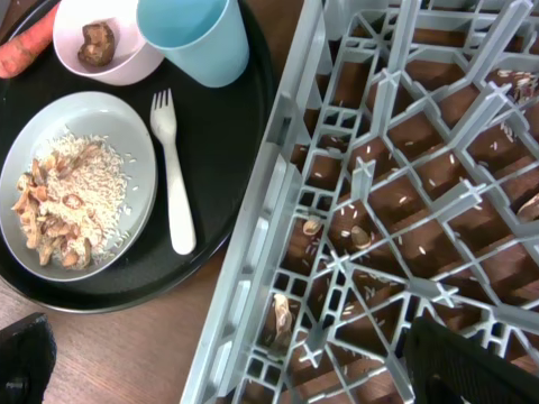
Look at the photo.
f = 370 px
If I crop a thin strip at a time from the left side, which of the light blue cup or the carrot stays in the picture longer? The light blue cup
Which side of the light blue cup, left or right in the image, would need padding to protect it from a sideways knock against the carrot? Left
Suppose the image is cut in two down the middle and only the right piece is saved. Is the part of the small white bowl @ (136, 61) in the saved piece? No
